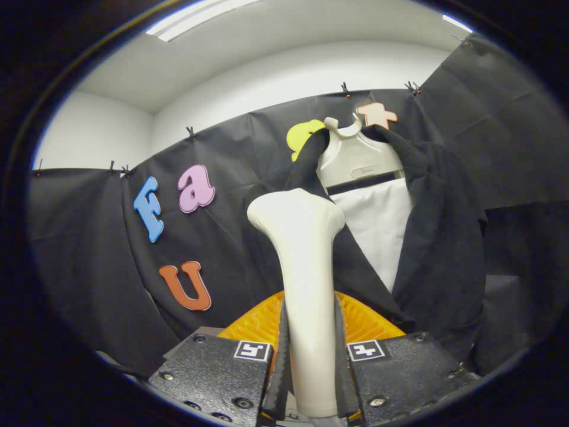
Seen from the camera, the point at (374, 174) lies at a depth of 25 cm.
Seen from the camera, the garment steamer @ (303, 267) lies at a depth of 12 cm.
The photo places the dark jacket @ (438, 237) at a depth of 20 cm.
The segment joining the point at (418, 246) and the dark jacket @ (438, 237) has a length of 4 cm.
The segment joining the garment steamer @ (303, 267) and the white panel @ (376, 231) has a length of 16 cm.
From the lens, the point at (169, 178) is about 81 cm away.
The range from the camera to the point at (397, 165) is 24 cm.
